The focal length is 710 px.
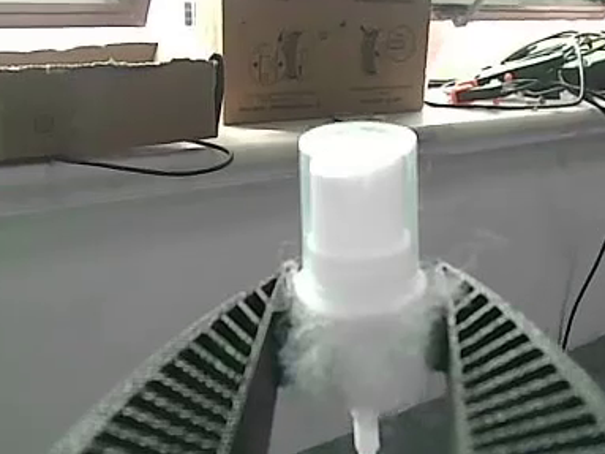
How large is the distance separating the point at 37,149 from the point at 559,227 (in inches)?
19.99

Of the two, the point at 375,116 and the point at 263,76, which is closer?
the point at 263,76

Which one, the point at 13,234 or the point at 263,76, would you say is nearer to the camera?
the point at 13,234

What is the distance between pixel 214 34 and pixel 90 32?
42.8 cm

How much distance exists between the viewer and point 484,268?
2.185 feet

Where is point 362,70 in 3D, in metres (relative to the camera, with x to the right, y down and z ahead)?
(0.049, -0.128, 0.572)

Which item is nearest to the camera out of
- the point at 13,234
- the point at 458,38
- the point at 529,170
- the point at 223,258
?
the point at 13,234

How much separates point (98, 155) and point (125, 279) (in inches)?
3.97

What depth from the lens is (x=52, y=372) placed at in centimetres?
48.1

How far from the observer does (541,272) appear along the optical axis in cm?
70.9

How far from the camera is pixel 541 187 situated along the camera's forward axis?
678mm

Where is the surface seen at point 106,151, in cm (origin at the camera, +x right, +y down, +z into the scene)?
(-11.4, -4.5, 42.4)

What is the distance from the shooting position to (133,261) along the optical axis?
0.489m

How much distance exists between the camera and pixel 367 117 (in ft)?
1.905

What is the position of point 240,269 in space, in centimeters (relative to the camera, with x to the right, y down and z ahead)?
(-4.5, 3.1, 53.2)

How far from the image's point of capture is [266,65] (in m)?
0.534

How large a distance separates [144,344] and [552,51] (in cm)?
49.2

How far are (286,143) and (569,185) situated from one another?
0.348 meters

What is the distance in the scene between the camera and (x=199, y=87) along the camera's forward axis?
0.434 metres

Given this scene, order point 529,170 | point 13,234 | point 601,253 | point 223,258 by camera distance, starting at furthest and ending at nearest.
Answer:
point 601,253
point 529,170
point 223,258
point 13,234

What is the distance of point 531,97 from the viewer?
26.01 inches

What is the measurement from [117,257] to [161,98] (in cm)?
11.6

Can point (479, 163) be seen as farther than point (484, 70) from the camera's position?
No
